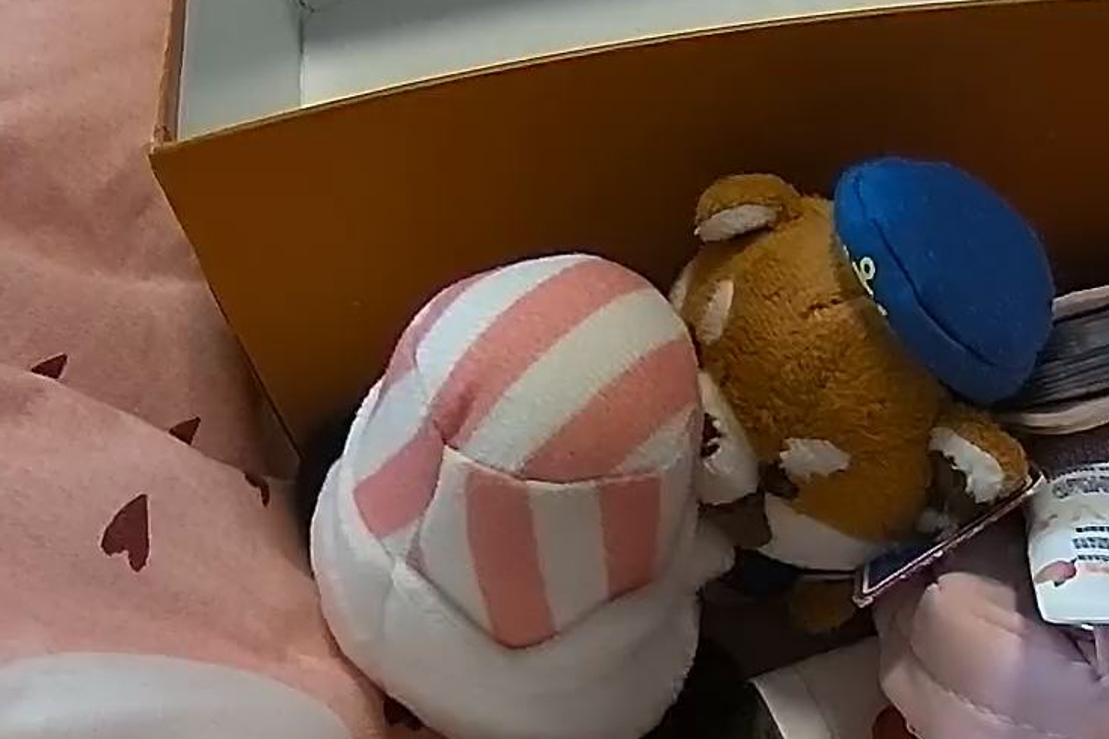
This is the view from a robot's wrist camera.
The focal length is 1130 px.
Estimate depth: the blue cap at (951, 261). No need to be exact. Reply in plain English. The blue cap at (951, 261) appears at a camera distance of 18 centimetres.
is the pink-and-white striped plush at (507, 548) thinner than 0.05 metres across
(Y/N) N
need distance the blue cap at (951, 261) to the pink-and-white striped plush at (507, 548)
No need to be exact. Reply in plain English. The real-world distance between the blue cap at (951, 261) and the pink-and-white striped plush at (507, 548) is approximately 9 centimetres.
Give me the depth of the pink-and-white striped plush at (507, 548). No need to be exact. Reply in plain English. The pink-and-white striped plush at (507, 548) appears at a camera distance of 17 centimetres.
